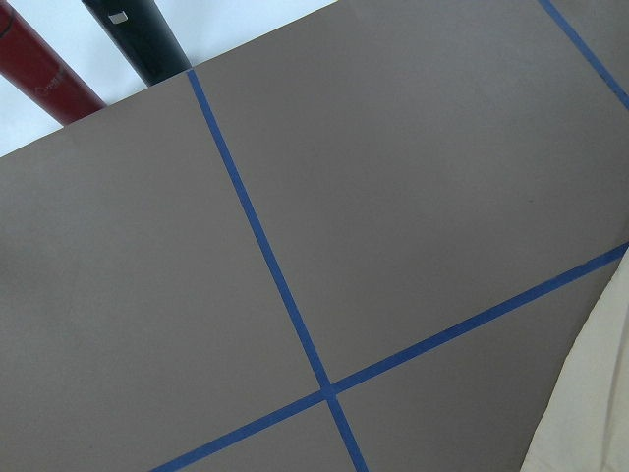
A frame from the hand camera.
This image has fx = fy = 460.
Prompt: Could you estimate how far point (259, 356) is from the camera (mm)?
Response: 439

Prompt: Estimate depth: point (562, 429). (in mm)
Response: 388

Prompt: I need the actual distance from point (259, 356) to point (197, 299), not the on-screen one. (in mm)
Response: 88

